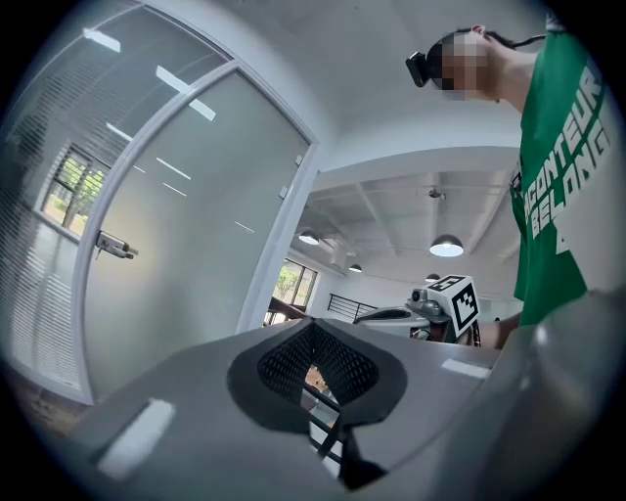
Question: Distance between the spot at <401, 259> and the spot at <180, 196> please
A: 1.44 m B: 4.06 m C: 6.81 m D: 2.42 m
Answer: C

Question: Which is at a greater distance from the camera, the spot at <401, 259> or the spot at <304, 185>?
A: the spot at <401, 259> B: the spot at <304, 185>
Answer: A

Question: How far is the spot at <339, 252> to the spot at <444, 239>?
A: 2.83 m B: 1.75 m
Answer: A

